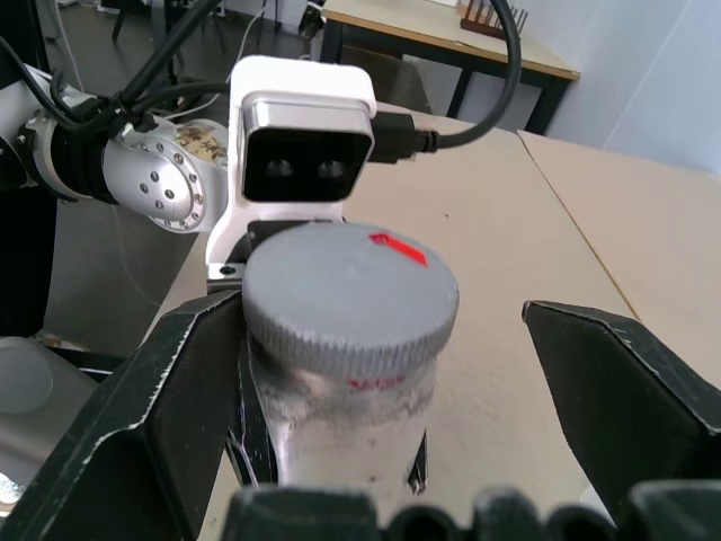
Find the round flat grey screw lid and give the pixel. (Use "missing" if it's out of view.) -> 352,294
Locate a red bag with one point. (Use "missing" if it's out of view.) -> missing
